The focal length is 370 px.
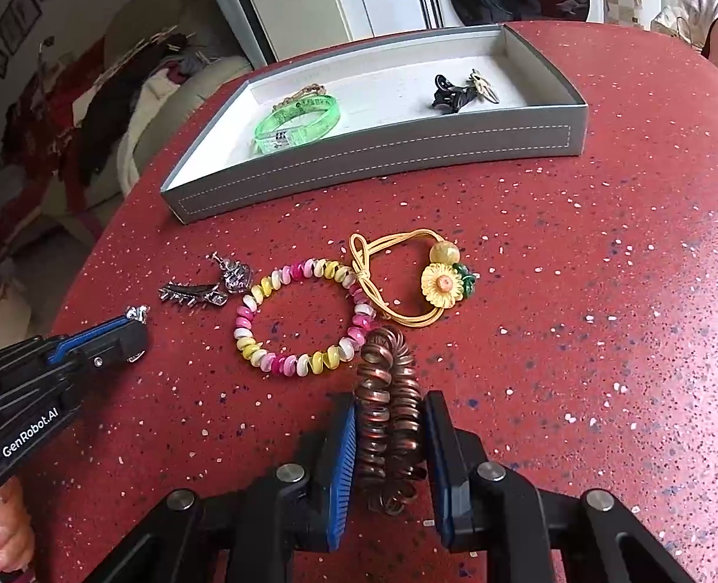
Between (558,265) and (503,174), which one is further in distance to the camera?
(503,174)

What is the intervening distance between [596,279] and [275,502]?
0.491 feet

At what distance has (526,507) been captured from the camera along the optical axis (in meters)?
0.06

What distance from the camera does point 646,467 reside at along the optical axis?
87 millimetres

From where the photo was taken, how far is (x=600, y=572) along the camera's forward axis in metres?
0.04

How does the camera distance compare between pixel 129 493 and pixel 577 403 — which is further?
pixel 129 493

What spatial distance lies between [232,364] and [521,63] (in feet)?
1.07

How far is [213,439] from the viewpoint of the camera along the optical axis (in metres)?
0.15

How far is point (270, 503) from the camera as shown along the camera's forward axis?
63mm

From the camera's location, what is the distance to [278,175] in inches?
8.65

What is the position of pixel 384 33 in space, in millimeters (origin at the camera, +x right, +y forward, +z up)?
(76, 1120, 972)

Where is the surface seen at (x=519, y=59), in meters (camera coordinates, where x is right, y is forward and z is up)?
(0.140, 0.259, 0.214)

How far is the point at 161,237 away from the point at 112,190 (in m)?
1.03

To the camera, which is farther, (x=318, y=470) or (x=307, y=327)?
(x=307, y=327)

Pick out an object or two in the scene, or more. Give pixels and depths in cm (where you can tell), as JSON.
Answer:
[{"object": "flower", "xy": [439, 281], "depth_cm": 14.4}, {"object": "copper spiral hair tie", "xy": [388, 382]}]

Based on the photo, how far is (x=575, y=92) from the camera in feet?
0.55

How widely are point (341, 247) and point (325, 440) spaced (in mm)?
122

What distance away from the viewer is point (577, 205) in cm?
16.2
